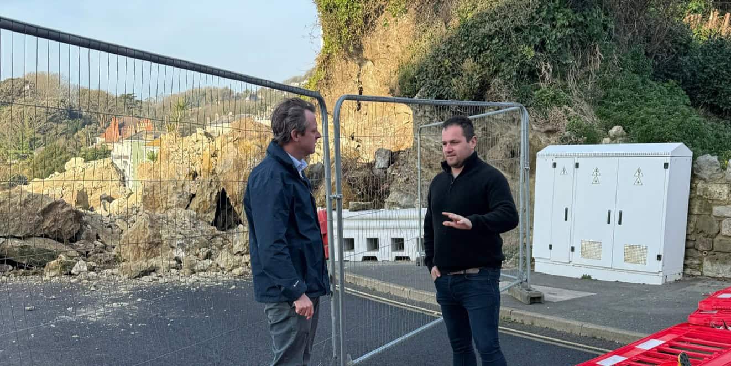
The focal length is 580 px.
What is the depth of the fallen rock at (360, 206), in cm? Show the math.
Endpoints: (348, 206), (373, 206)
Actual size ≈ 25.2 cm
Apparent size = 373 − 348 = 25 px
Depth = focal length × actual size ÷ apparent size = 580 × 25.2 ÷ 25 = 584.6 cm
